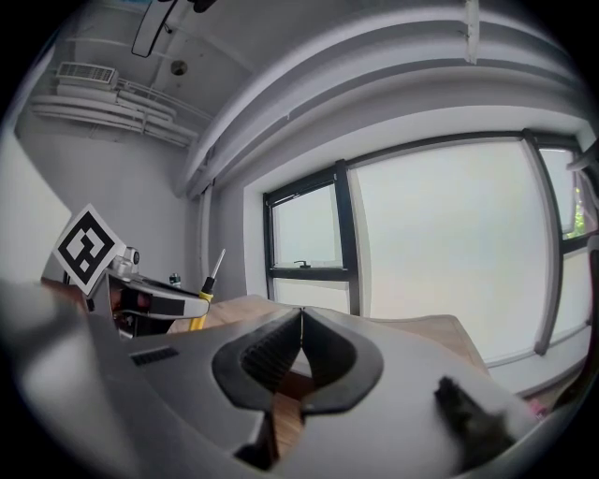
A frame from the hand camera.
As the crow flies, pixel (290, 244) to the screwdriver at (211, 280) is 126 cm.
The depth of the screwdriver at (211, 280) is 18 cm.
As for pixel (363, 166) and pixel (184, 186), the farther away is pixel (184, 186).
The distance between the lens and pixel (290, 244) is 143 cm.
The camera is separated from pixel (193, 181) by 160 cm.
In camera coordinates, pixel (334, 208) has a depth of 116 cm.
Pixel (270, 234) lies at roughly 153 cm from the camera.
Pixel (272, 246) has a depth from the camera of 152 cm.
